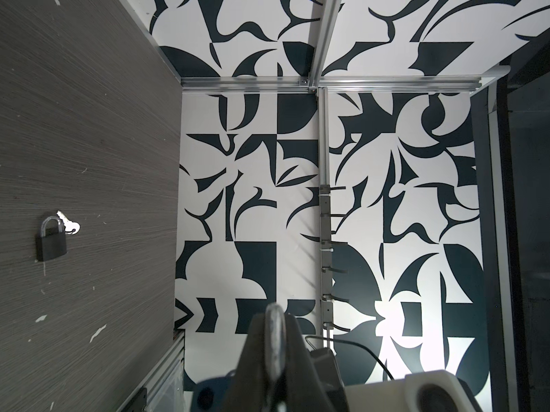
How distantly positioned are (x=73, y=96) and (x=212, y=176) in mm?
436

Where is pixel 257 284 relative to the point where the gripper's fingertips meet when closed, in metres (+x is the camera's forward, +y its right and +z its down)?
(0.632, -0.051, 0.179)

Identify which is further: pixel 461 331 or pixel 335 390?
pixel 461 331

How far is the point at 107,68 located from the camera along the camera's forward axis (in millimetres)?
386

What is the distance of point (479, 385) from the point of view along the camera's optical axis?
0.697 metres

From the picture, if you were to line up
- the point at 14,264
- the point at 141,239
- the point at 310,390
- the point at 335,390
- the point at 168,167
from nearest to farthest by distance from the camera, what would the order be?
the point at 310,390, the point at 335,390, the point at 14,264, the point at 141,239, the point at 168,167

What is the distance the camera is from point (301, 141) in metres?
0.745

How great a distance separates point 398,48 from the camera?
597mm

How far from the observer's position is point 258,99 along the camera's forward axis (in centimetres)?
75.4

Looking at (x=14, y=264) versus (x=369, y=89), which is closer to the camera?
(x=14, y=264)

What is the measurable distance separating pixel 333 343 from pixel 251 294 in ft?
0.928

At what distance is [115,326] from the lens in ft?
1.384

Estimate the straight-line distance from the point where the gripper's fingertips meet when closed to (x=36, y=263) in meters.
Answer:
0.345

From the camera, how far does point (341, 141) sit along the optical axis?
2.430 feet

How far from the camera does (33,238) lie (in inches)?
10.88

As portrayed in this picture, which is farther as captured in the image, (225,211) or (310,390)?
(225,211)

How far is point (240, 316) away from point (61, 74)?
670 mm

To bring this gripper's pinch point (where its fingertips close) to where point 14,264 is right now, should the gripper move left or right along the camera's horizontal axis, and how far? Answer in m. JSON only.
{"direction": "left", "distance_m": 0.291}

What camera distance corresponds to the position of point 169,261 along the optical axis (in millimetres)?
630

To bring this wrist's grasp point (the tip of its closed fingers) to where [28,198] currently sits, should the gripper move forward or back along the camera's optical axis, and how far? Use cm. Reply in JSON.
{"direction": "forward", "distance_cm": 17.3}

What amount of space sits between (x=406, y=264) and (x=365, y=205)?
8.02 inches

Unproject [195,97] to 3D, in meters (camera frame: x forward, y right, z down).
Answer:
(0.757, -0.268, -0.341)

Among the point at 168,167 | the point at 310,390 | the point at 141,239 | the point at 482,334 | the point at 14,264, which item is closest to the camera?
the point at 310,390

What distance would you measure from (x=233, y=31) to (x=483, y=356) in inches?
42.99

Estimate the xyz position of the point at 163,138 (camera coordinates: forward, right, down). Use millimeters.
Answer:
(580, -286, -163)

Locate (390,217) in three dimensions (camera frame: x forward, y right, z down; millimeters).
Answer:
(726, 360, 31)

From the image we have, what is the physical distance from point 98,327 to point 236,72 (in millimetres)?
685
